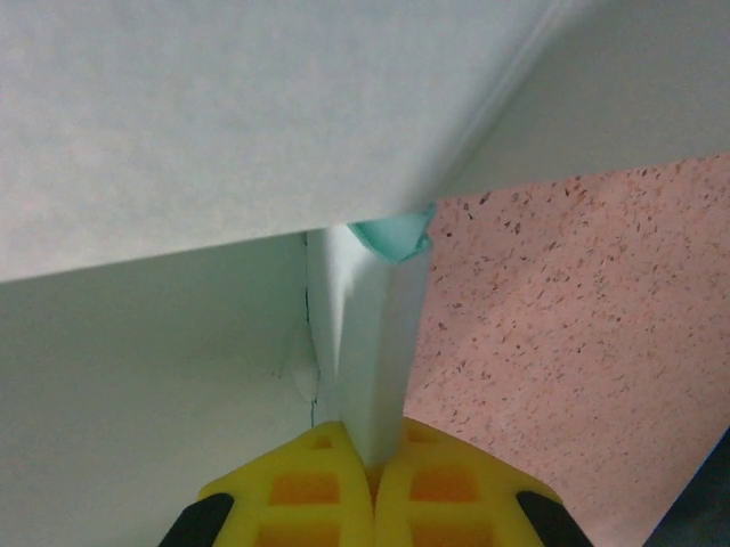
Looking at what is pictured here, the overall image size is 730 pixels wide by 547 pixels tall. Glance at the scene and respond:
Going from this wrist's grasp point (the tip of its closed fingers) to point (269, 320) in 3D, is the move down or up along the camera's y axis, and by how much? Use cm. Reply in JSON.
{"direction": "up", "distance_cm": 2.6}

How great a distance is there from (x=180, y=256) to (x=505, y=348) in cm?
11.2

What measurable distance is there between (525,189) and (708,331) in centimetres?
19.9

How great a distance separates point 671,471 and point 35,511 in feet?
1.351

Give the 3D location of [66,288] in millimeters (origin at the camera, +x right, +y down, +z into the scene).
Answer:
(-49, 2, 72)

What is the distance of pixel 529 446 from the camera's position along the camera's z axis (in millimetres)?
197

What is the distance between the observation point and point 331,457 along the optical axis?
74 millimetres

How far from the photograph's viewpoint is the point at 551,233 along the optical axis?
0.135 m

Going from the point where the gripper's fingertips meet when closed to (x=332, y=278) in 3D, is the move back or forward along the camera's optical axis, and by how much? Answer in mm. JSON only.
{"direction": "back", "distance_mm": 24}

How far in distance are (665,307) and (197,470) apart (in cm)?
20.4

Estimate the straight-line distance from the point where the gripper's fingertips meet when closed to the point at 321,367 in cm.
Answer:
2.1

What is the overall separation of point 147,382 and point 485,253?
0.292 feet

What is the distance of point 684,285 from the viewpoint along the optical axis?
0.201 m

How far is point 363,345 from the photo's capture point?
6.2cm

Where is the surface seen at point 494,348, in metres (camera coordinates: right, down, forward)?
(0.042, 0.023, 0.148)

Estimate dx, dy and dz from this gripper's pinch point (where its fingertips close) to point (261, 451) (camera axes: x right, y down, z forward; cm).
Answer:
(-2.9, 1.1, 2.4)

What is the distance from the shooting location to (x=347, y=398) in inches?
2.90

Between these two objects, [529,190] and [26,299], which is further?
[529,190]

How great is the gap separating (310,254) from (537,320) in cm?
9.8

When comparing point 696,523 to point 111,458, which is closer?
point 111,458

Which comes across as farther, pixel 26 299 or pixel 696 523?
pixel 696 523

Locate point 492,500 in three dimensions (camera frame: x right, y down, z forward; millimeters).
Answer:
(17, 31, 61)

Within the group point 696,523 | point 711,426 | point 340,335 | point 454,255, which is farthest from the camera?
point 696,523

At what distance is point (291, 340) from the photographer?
0.329 ft

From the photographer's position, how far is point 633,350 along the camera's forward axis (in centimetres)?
20.6

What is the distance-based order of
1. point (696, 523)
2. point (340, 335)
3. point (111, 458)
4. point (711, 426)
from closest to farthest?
point (340, 335) < point (111, 458) < point (711, 426) < point (696, 523)

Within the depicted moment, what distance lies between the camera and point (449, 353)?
5.42 inches
